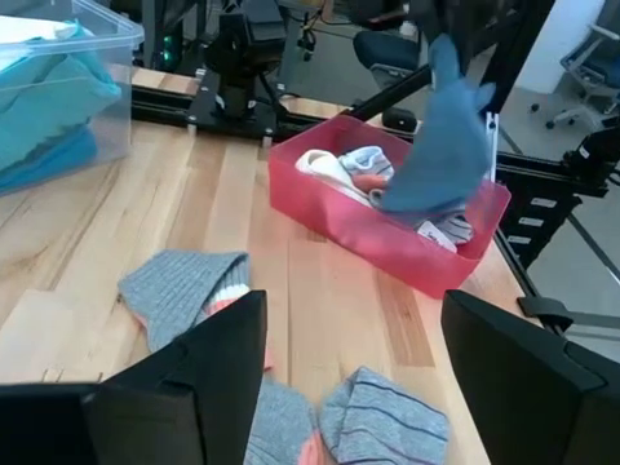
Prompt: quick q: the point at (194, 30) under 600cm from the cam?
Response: Yes.

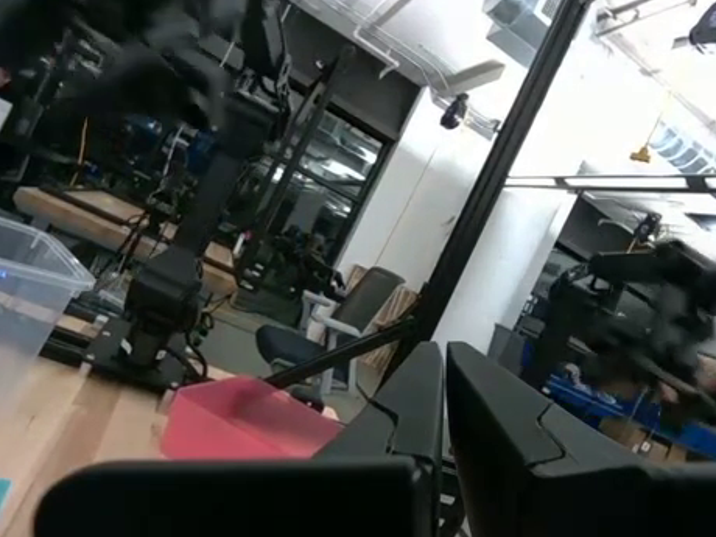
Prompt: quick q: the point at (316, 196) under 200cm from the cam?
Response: No.

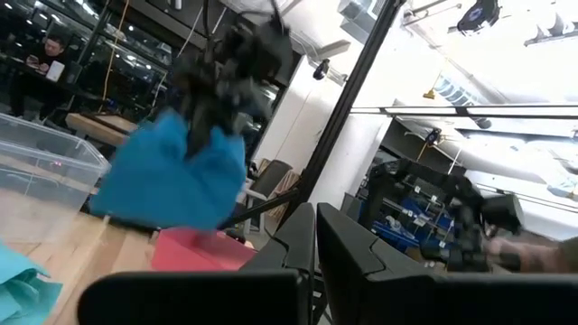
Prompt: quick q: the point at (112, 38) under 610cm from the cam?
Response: Yes.

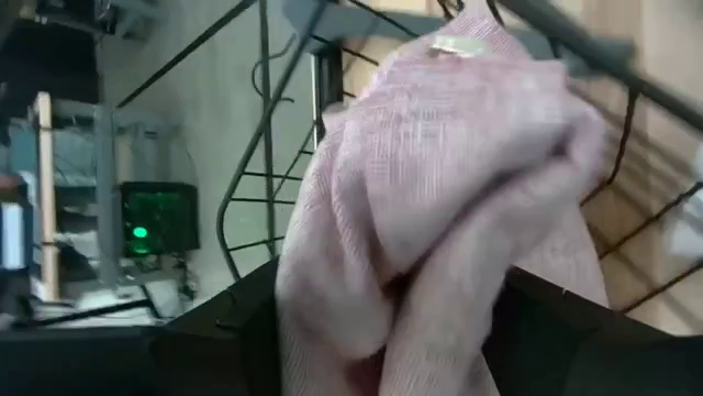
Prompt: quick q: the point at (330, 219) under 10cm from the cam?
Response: Yes.

